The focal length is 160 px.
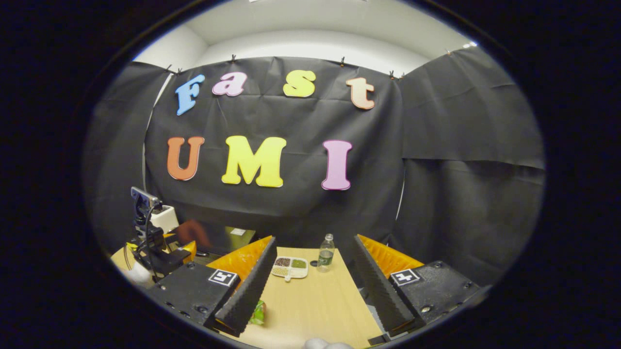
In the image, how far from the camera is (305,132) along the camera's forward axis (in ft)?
2.680

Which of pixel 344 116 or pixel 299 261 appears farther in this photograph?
pixel 344 116

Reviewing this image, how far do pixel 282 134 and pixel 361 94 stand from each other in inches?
22.67

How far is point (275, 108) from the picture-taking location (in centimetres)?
79.1

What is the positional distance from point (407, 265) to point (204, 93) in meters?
1.235

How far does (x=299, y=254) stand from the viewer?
691 millimetres

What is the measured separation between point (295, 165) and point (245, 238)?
18.93 inches

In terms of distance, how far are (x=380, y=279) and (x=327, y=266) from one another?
59.2 cm

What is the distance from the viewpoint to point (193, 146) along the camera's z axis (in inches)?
28.55

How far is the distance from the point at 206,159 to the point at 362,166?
0.894 metres

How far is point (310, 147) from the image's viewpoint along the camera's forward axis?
0.817 m

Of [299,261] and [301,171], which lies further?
[301,171]

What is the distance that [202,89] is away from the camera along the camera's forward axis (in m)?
0.702

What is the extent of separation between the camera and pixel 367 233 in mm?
863

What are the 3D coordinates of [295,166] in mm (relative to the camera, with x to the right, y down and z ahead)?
(-88, -62, 812)

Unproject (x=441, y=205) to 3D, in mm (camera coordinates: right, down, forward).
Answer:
(607, 147, 531)

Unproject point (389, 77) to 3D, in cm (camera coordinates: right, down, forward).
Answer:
(59.2, -86.8, 84.7)

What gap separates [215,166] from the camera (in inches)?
29.61

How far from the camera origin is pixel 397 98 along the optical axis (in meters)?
0.838

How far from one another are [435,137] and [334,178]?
61.0 cm

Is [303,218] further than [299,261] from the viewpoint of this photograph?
Yes
